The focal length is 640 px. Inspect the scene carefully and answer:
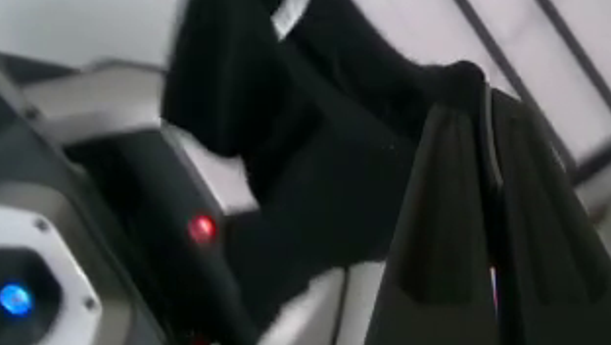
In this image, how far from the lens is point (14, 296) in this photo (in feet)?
1.49

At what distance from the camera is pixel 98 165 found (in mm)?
781

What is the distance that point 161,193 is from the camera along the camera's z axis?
2.517ft

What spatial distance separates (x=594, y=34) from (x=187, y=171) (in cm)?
79.6

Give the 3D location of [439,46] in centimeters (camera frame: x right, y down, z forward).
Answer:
(23.4, -22.0, 107.0)

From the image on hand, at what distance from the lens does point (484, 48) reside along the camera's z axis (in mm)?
1075

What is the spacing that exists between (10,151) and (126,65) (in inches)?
13.19

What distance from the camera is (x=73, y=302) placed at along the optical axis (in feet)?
1.47

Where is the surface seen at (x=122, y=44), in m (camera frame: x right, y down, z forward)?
(-0.274, -0.198, 1.020)

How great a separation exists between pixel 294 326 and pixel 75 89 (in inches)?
14.20

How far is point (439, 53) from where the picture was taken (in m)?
1.07

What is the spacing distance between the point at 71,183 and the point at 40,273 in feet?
0.21

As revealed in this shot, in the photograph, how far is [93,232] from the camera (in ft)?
1.54

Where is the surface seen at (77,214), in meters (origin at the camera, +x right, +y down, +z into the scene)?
(-0.152, 0.028, 0.469)

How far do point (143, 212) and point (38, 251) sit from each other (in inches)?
12.76

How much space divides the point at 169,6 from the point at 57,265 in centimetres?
66.7

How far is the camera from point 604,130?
107.4 centimetres

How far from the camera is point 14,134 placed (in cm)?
47.4
